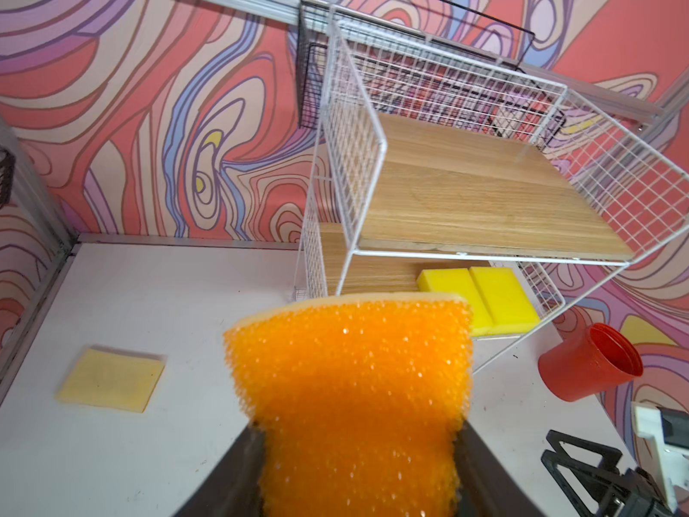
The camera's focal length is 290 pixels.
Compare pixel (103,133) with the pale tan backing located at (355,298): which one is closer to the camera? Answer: The pale tan backing located at (355,298)
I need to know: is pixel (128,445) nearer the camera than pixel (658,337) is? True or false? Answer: True
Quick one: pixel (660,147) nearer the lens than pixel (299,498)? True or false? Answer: False
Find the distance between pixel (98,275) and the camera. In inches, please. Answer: 22.9 inches
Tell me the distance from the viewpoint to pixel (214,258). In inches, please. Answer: 26.0 inches
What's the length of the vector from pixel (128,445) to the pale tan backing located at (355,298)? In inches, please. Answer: 21.3 inches
